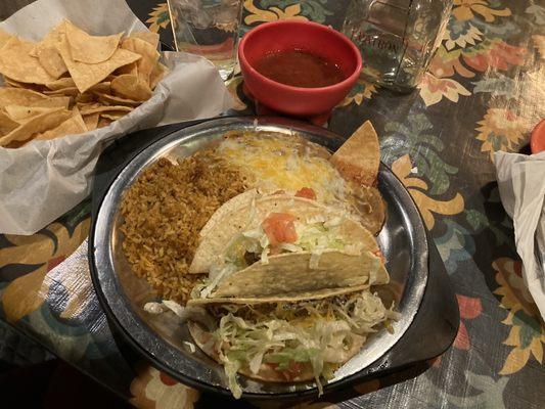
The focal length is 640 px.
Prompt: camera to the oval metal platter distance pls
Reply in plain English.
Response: Close to 45.8cm.

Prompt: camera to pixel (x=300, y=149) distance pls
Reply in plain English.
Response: Close to 56.4cm.

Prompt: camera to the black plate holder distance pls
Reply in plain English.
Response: Close to 45.0cm.

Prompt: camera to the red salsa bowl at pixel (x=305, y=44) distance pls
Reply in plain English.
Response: Close to 62.7cm.

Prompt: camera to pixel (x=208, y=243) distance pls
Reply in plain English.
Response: Close to 48.1cm.

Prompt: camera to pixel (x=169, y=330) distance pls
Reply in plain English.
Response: Close to 45.8cm.

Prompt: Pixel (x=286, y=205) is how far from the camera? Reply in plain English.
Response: I'd estimate 49.7cm.

